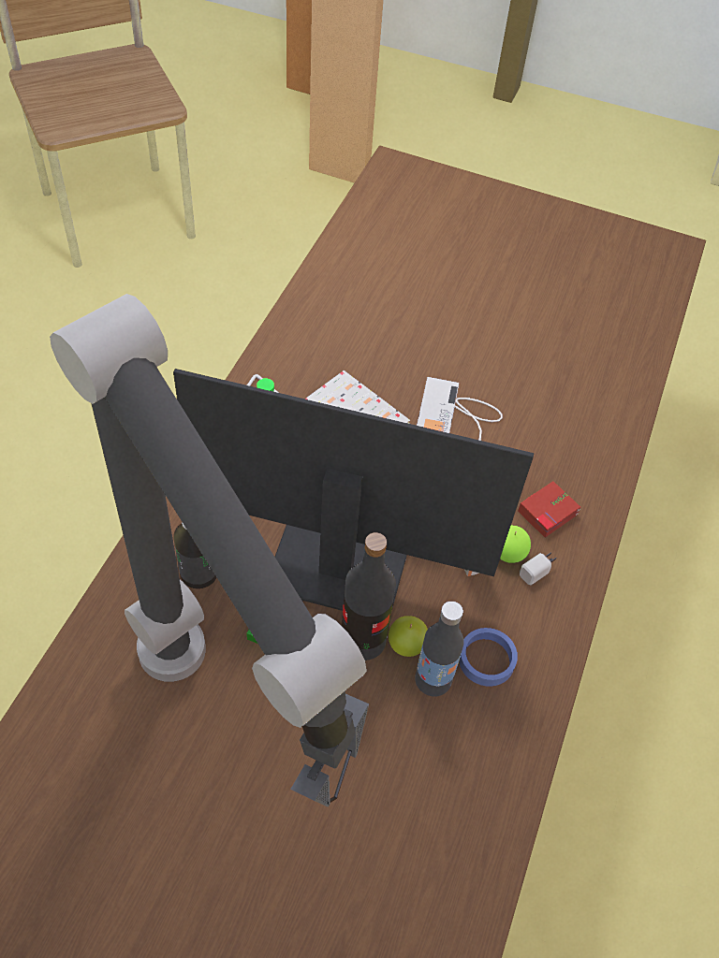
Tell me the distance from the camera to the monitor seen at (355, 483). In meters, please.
1.47 meters.
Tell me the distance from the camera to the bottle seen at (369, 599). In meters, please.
1.45 meters.
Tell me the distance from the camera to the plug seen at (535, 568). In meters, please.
1.69 meters.
